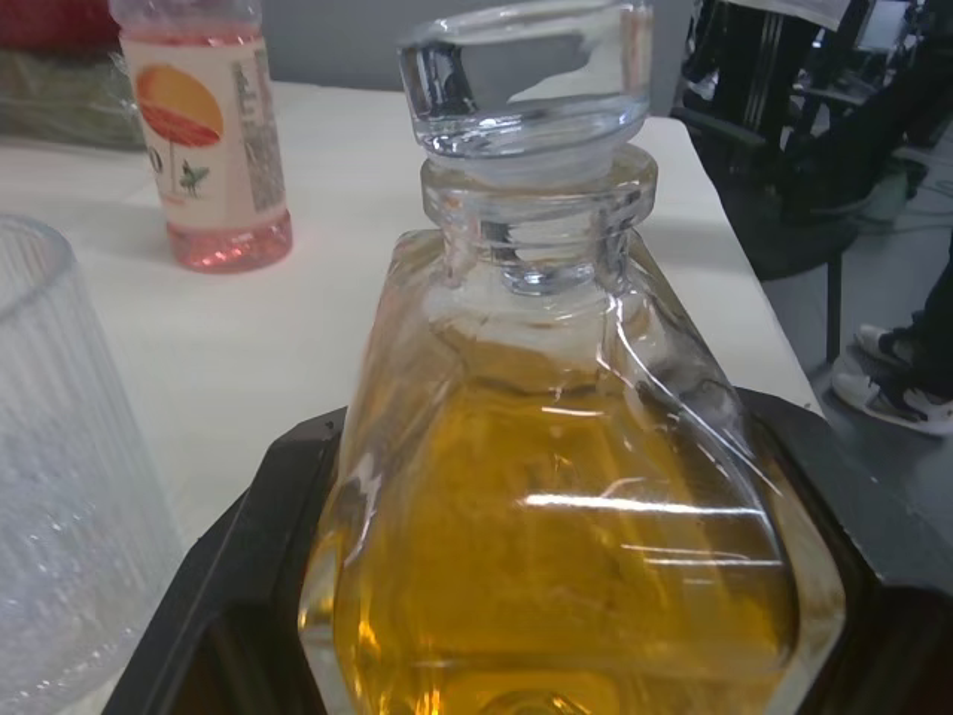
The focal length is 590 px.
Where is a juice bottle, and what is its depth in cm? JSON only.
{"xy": [197, 58], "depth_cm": 24.4}
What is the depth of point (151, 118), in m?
0.263
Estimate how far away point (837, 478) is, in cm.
6.4
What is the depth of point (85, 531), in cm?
11.9
